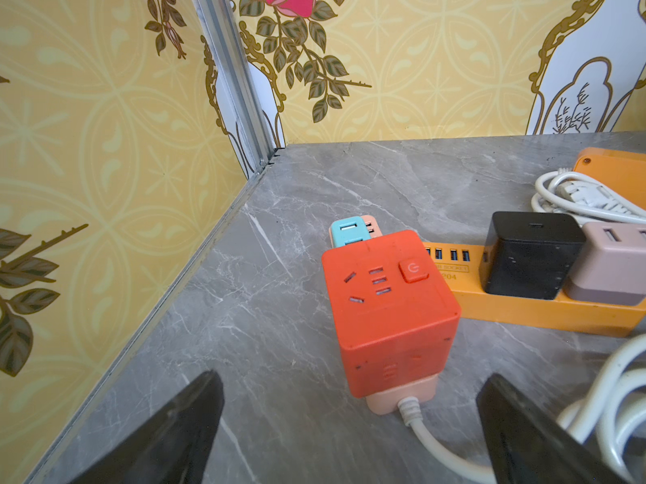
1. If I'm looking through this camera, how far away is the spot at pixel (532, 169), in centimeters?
32.9 centimeters
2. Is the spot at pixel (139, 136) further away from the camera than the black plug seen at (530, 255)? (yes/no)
yes
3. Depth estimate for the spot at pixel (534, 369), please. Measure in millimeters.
177 millimeters
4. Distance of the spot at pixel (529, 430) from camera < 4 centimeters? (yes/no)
no
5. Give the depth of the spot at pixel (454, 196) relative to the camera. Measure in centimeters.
32.0 centimeters
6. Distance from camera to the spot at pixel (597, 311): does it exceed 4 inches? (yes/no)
yes
